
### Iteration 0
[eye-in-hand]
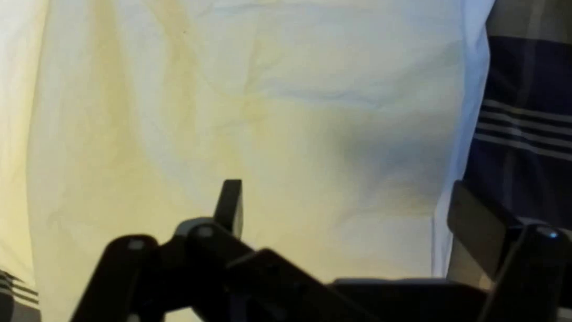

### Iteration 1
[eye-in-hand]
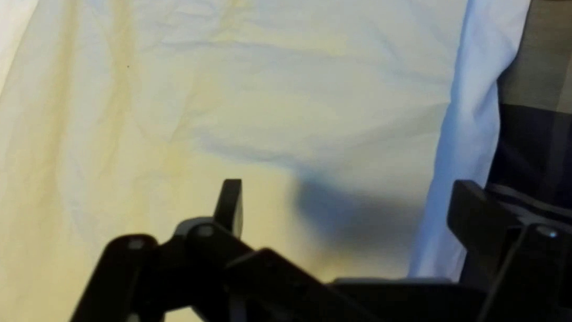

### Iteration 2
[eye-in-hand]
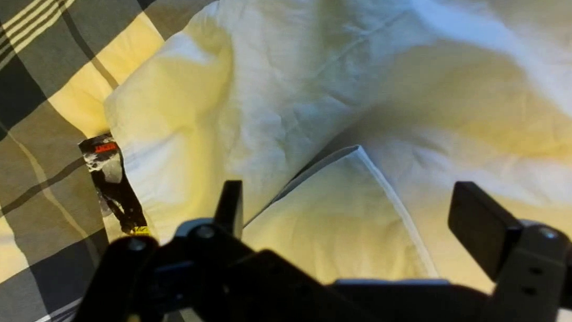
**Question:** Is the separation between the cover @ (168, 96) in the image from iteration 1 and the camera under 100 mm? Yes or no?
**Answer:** no


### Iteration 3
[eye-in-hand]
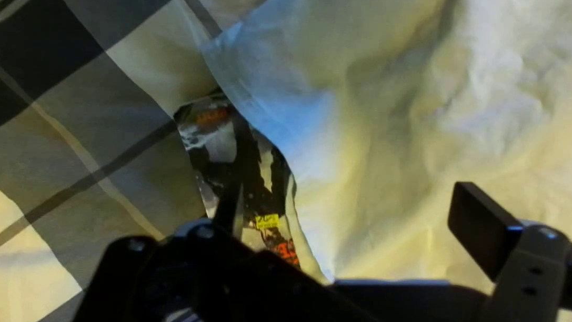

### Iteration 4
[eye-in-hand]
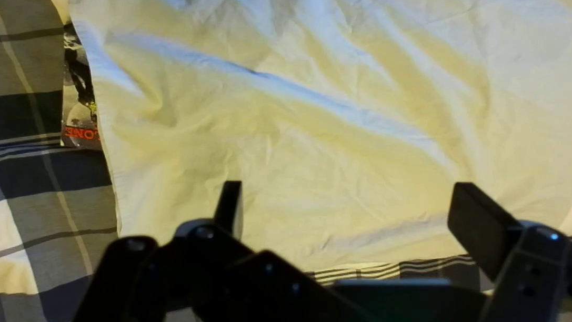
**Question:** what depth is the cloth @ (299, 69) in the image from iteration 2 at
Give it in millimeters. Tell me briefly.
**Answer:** Maybe 298 mm.

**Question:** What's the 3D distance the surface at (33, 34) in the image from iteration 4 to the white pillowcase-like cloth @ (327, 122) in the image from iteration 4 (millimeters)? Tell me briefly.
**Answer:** My estimate is 423 mm.

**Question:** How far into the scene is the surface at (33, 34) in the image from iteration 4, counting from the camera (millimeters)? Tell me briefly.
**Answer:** I'd estimate 518 mm.

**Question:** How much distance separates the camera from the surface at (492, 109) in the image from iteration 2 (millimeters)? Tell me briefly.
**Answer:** 259 mm.

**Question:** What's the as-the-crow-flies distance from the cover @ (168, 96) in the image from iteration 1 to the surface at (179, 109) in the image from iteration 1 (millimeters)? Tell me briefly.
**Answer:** Around 14 mm, point to point.

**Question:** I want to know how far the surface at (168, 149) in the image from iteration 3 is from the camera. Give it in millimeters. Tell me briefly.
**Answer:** 326 mm or so.

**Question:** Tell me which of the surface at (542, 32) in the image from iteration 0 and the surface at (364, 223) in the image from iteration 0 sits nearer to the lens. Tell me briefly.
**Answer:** the surface at (364, 223) in the image from iteration 0

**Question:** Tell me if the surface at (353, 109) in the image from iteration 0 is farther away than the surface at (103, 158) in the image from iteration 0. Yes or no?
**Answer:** no

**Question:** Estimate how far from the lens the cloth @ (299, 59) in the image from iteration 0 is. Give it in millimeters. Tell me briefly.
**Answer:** Close to 290 mm.

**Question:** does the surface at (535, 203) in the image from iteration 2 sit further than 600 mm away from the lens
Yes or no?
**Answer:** no

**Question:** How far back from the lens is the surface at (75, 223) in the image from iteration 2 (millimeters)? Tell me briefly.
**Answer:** The camera is 448 mm from the surface at (75, 223) in the image from iteration 2.

